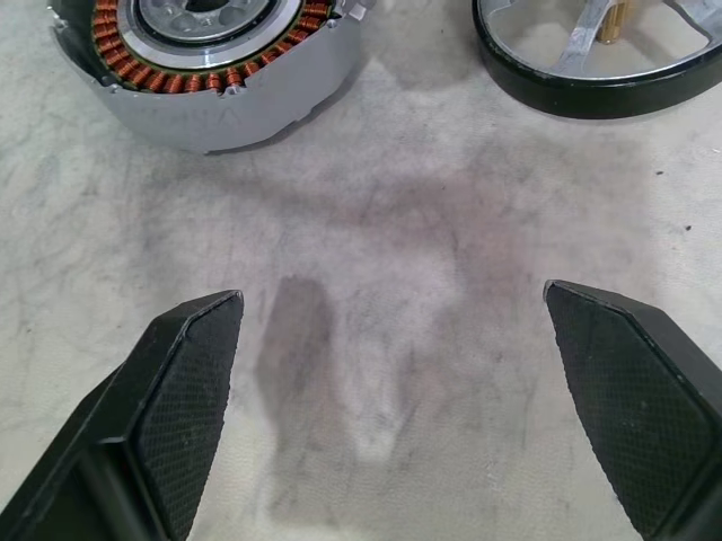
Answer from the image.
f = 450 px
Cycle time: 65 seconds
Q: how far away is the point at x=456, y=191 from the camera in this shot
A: 137mm
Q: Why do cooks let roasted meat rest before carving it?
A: Resting helps the meat keep more of its juices when it is cut.
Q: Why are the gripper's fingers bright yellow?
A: They aren't yellow; they're black.
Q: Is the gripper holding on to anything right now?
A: No, its fingers are open with nothing between them.
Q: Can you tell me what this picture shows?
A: Two black gripper fingers reach over a smudged, pale work surface, with a grey motor part holding copper coils and a black-rimmed, spoked round part at the far edge.
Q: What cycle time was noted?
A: 65 seconds
